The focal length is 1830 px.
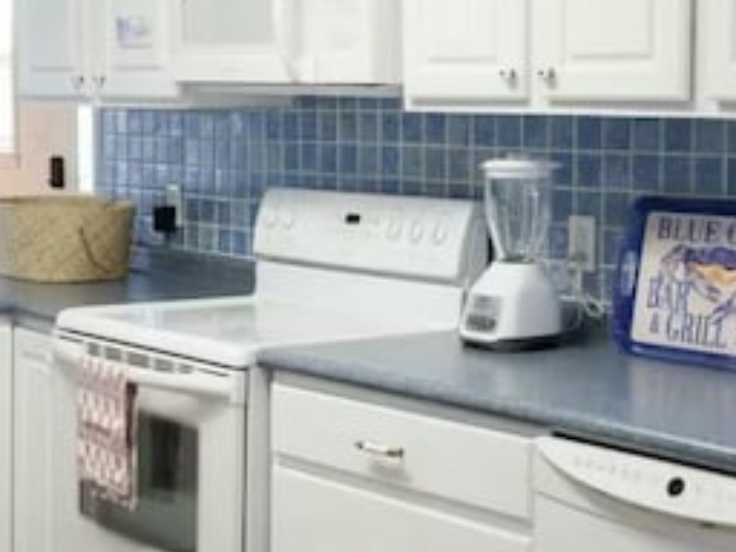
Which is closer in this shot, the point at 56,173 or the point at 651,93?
the point at 651,93

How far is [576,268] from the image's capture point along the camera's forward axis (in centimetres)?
357

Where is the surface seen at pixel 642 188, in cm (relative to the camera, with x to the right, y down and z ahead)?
(50, -16, 344)

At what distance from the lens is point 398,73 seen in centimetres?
352

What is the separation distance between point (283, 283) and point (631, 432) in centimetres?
155

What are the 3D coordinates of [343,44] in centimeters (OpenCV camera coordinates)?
(-5, -45, 356)

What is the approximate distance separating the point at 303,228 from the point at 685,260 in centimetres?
100

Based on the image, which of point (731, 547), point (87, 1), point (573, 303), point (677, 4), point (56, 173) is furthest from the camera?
point (56, 173)

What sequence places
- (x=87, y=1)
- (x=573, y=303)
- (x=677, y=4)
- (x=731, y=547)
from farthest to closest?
(x=87, y=1) > (x=573, y=303) > (x=677, y=4) > (x=731, y=547)

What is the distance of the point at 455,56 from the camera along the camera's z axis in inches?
133

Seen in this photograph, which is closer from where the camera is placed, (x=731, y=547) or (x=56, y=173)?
(x=731, y=547)

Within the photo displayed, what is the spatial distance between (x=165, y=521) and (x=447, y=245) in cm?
77

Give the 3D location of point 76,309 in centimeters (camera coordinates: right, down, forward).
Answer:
(-61, 7, 380)

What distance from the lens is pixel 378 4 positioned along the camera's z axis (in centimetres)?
348

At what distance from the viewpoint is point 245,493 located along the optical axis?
332cm

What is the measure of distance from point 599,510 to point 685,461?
0.17 metres

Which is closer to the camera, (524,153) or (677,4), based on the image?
(677,4)

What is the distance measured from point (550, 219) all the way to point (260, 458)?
747 mm

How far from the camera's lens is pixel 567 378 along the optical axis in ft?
9.95

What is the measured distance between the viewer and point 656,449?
261cm

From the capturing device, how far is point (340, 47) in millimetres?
3565

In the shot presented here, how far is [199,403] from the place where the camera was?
3.36 m

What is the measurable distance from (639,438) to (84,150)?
3.19 metres
